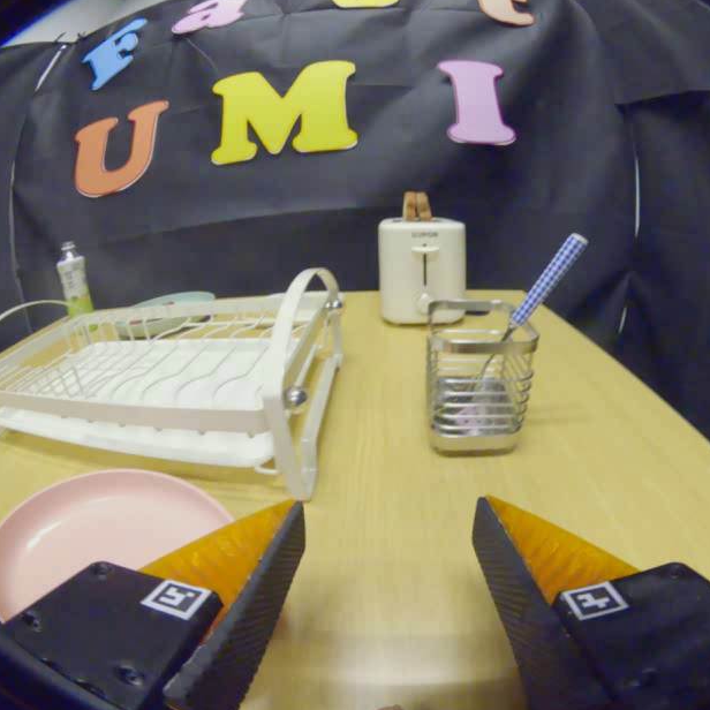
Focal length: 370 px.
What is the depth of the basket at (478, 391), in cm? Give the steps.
Physical span ≈ 7.3 cm
Edges: (426, 376), (531, 380)
Apparent span = √((531 - 426)² + (380 - 376)²) = 105 px
Distance = focal length × physical span / apparent span = 370 × 7.3 / 105 = 25.7 cm
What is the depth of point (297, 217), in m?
0.733
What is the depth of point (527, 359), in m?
0.238
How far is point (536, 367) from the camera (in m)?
0.423
